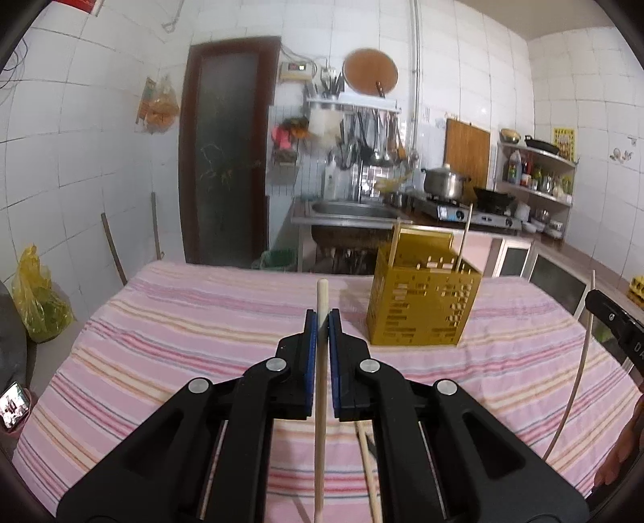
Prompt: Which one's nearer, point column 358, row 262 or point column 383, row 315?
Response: point column 383, row 315

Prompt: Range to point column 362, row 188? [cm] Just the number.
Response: 151.0

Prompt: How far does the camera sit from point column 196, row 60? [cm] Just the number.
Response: 114.4

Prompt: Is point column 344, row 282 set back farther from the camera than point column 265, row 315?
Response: Yes

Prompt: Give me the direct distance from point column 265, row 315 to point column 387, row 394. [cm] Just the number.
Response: 35.7

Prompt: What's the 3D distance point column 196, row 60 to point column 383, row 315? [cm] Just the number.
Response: 189.7

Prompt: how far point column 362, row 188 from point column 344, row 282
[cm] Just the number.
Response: 112.0

